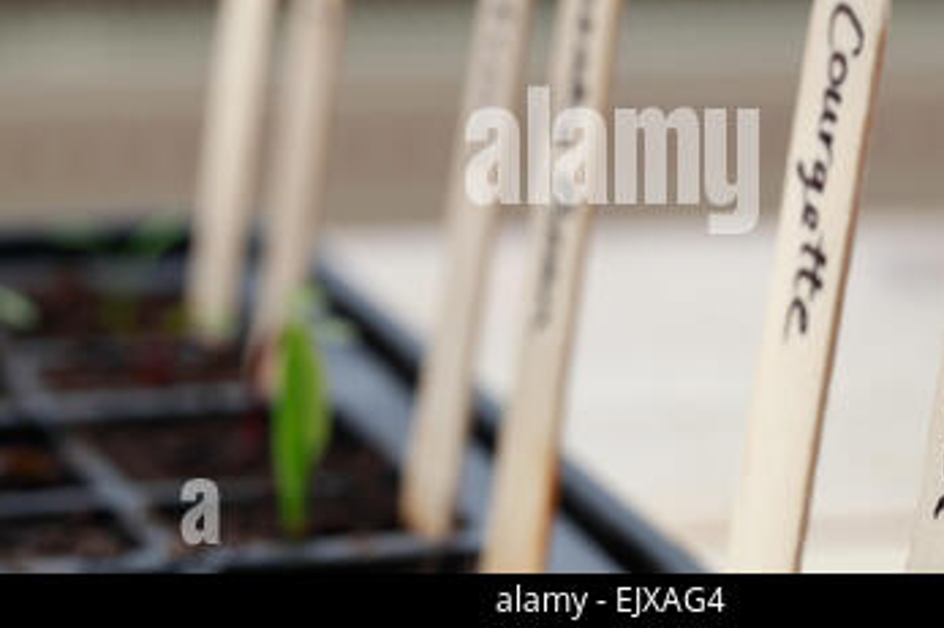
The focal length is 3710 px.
will need to grip the green seedling at <300, 411>, how wide is it
Report lengths in mm. Return JSON. -> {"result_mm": 7}
Can u tell how long the green seedling at <300, 411> is
Report lengths in mm. Return JSON. -> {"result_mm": 32}
Let me know the depth of the green seedling at <300, 411>. Report lengths in mm. Return JSON. -> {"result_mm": 481}
